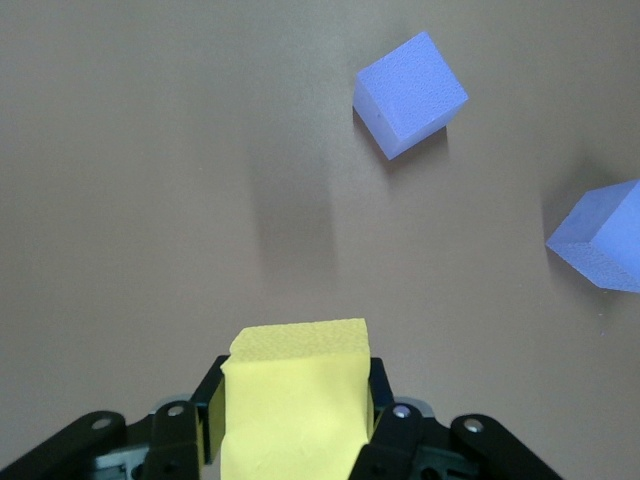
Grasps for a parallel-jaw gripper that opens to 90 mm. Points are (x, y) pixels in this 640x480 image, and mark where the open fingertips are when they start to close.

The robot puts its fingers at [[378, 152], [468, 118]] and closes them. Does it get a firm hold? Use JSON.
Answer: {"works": true}

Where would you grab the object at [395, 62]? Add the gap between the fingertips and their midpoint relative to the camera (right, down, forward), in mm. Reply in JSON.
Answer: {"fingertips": [[381, 52], [437, 145]], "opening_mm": 89, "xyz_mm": [70, -117, 312]}

